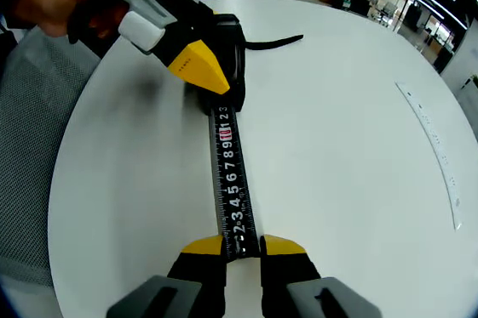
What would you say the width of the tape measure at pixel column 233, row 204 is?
23 millimeters
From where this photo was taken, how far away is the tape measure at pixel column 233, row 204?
118 millimeters
